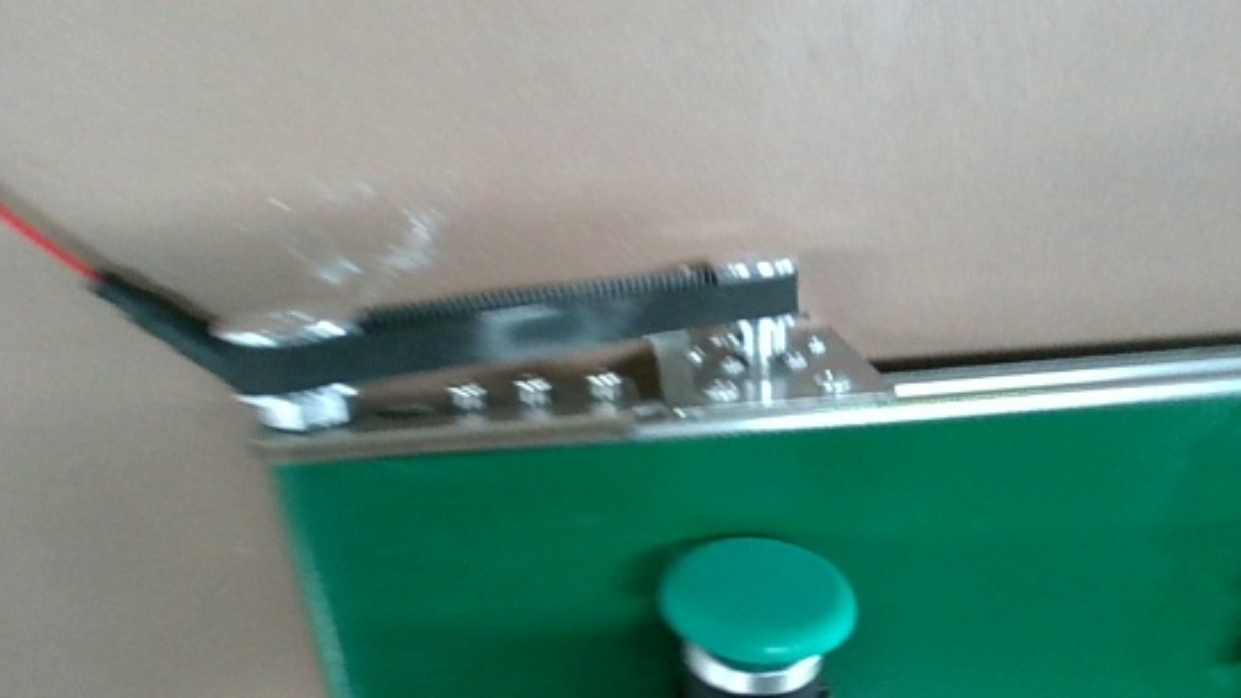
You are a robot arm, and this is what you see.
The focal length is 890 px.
The width across the green-capped button works out to 1.1 in.
Lengthwise, the green-capped button comes in at around 1.6 in.
In this image, the depth of the green-capped button is roughly 7.3 in.
